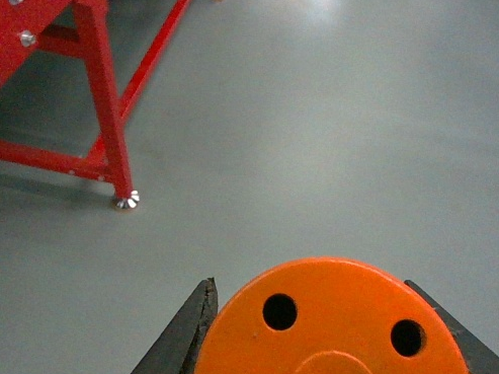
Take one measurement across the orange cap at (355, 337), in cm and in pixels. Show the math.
True size: about 4.0 cm
Edge pixels: (204, 337), (452, 337)
Apparent size = 452 - 204 = 248 px
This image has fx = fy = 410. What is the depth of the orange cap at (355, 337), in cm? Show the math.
Distance = focal length * true size / apparent size = 410 * 4.0 / 248 = 6.6 cm
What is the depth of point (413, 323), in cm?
6.7
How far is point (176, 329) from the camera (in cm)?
7.7
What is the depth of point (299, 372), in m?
0.066
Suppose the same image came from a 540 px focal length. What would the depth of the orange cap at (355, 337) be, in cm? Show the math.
Distance = focal length * true size / apparent size = 540 * 4.0 / 248 = 8.7 cm
